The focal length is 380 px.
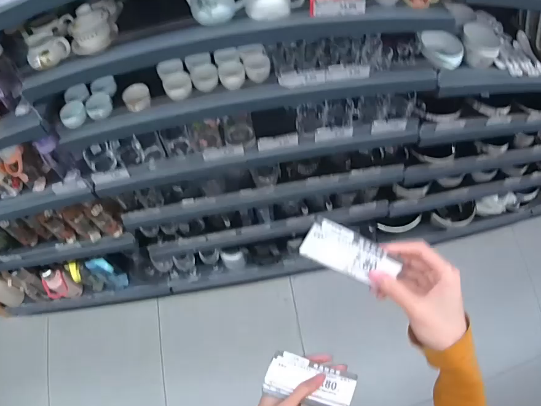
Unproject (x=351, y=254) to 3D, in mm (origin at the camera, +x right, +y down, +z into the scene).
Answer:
(76, 47, 345)

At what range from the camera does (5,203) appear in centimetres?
92.8

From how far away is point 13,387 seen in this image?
1.391m

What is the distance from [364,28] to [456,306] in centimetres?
71.6

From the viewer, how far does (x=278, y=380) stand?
1.293 feet

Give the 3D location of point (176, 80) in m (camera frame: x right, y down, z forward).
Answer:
(-0.196, -0.265, 0.763)

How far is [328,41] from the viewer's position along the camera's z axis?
2.603ft

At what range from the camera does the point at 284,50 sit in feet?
2.592

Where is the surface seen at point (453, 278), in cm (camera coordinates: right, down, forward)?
(17.7, 7.0, 32.8)

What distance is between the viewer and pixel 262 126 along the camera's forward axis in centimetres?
94.3

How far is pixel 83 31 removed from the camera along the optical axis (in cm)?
57.9

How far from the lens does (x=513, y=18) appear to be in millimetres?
911

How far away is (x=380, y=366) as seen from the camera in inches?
59.72
